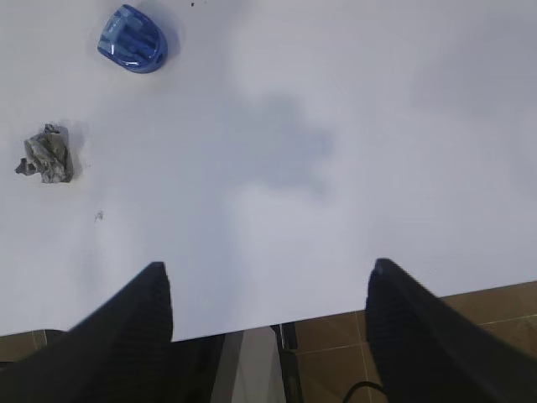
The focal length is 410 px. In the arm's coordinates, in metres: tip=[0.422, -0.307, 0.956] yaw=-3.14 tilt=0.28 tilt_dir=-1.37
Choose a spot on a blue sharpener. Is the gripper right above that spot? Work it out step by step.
Blue sharpener: at (132, 38)
Going straight down, the gripper lands at: (274, 185)
Offset right in the picture ≈ -0.091 m
Offset up in the picture ≈ 0.096 m
Picture right, in the arm's axes = (cos(yaw), sin(yaw)) = (cos(-3.14), sin(-3.14)) = (-1.000, -0.002)
Picture up, in the arm's axes = (-sin(yaw), cos(yaw)) = (0.002, -1.000)
Move = offset right × picture right + offset up × picture up = -0.091 × (-1.000, -0.002) + 0.096 × (0.002, -1.000) = (0.091, -0.096) m
Target = tip + move = (0.422, -0.307) + (0.091, -0.096) = (0.513, -0.403) m
Length of the move = √(0.091² + (-0.096)²) = 0.132 m
Lined up (within 0.02 m)? 0.132 ≥ 0.02, so no
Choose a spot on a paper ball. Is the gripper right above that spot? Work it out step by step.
Paper ball: at (49, 154)
Going straight down, the gripper lands at: (274, 185)
Offset right in the picture ≈ -0.146 m
Offset up in the picture ≈ 0.022 m
Picture right, in the arm's axes = (cos(yaw), sin(yaw)) = (cos(-3.14), sin(-3.14)) = (-1.000, -0.002)
Picture up, in the arm's axes = (-sin(yaw), cos(yaw)) = (0.002, -1.000)
Move = offset right × picture right + offset up × picture up = -0.146 × (-1.000, -0.002) + 0.022 × (0.002, -1.000) = (0.146, -0.022) m
Target = tip + move = (0.422, -0.307) + (0.146, -0.022) = (0.568, -0.329) m
Length of the move = √(0.146² + (-0.022)²) = 0.148 m
Lined up (within 0.02 m)? 0.148 ≥ 0.02, so no
